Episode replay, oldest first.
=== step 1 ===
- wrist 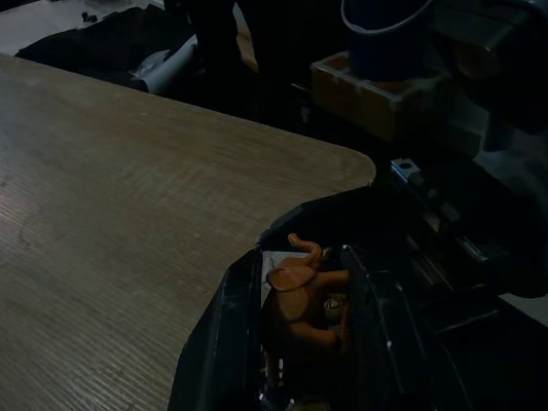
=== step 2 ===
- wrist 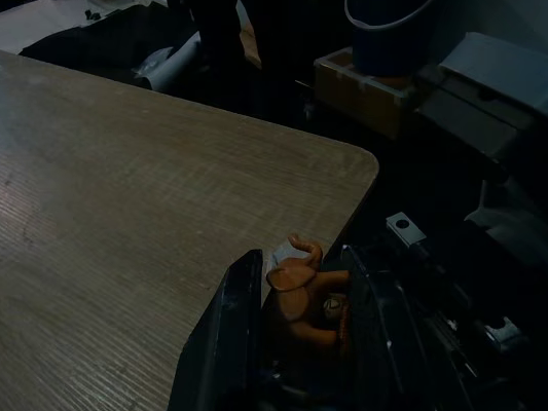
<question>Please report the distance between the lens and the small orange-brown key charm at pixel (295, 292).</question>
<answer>about 0.099 meters</answer>
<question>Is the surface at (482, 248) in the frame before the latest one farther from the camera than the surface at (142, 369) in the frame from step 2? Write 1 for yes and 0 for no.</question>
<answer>0</answer>
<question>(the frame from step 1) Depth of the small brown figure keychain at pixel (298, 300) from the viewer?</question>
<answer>about 0.096 meters</answer>
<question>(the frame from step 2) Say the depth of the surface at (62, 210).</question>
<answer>about 0.328 meters</answer>
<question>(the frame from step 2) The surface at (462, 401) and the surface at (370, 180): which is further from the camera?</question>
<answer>the surface at (370, 180)</answer>
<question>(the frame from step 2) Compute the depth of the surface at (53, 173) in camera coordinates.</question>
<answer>about 0.365 meters</answer>
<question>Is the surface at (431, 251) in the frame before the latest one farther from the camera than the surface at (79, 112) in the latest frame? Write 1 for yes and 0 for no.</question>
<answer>0</answer>
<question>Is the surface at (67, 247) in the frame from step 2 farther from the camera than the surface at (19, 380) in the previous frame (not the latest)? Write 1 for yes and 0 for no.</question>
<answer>1</answer>
